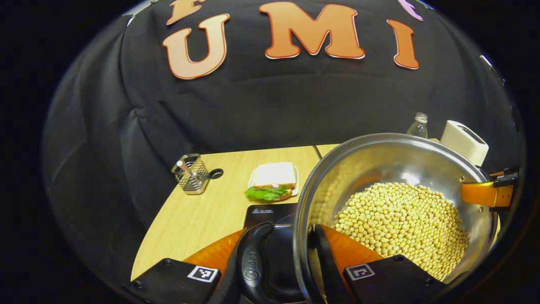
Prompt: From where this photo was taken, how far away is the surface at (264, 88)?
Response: 517 mm

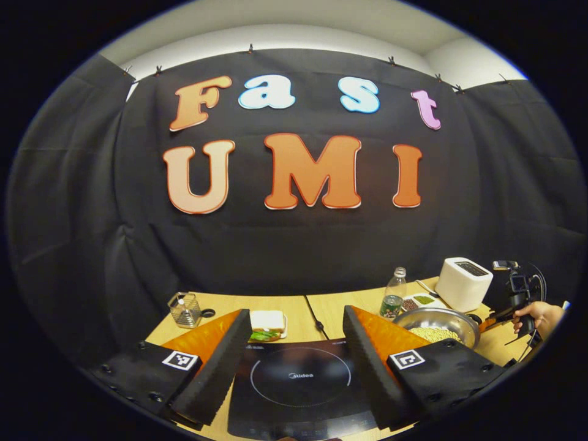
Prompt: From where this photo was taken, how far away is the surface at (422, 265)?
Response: 768 mm

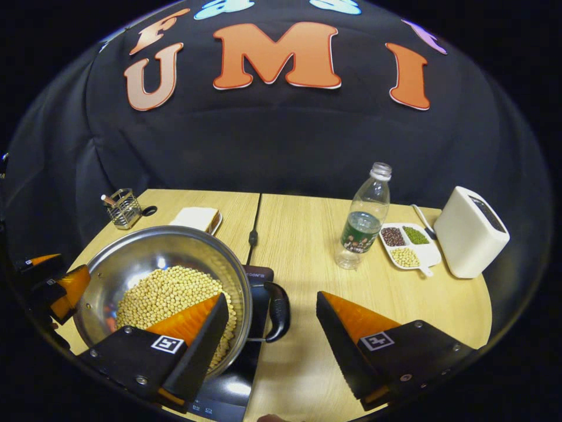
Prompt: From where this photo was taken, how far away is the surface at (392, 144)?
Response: 438 mm

